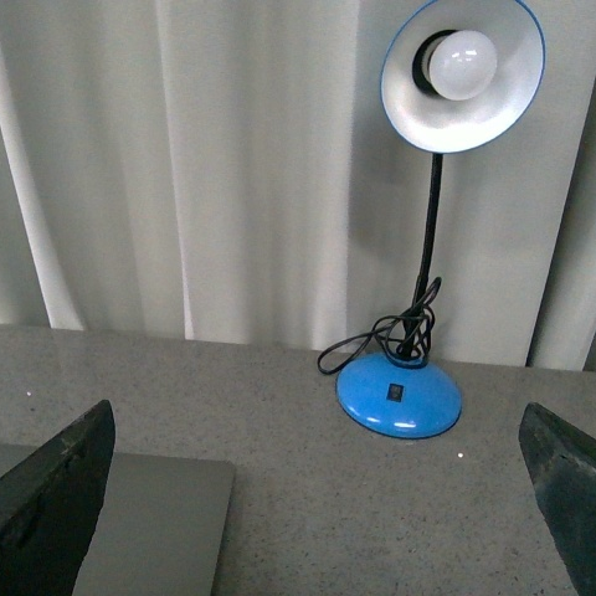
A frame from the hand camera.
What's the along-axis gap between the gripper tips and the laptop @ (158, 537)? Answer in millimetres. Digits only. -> 173
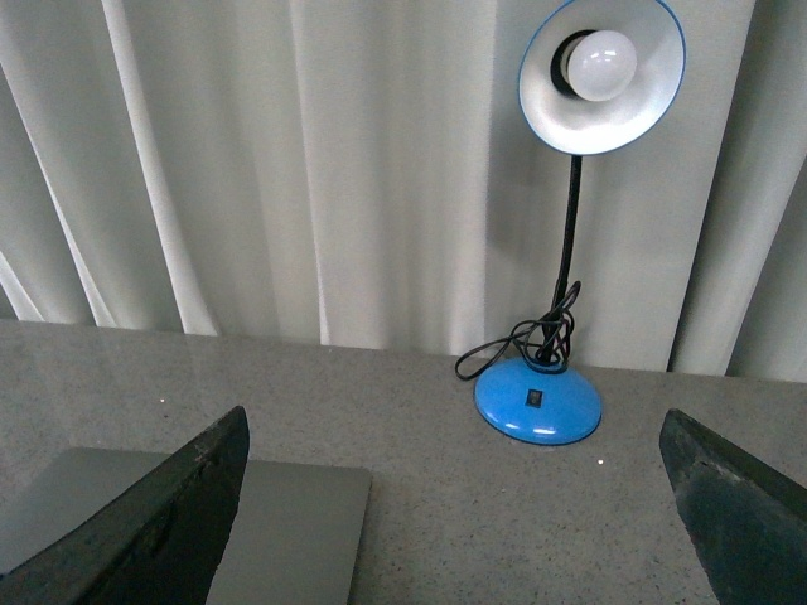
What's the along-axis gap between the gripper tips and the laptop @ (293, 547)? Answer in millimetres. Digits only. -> 171
